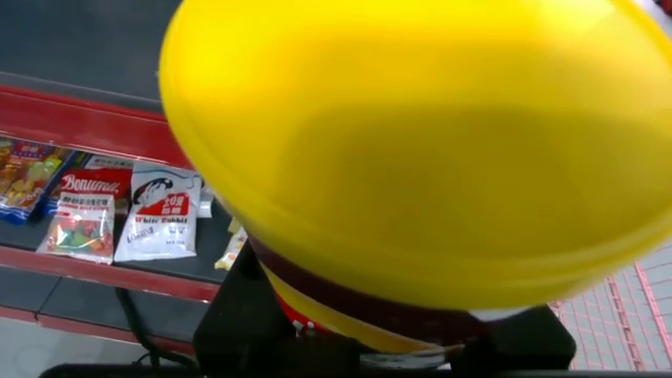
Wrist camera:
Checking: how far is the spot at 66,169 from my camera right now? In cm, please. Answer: 66 cm
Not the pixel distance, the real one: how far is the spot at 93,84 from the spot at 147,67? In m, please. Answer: 0.04 m
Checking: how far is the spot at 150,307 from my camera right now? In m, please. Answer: 0.95 m
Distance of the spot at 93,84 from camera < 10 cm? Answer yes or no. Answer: no
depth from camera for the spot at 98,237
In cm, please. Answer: 61 cm
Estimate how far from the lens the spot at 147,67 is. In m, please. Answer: 0.27 m
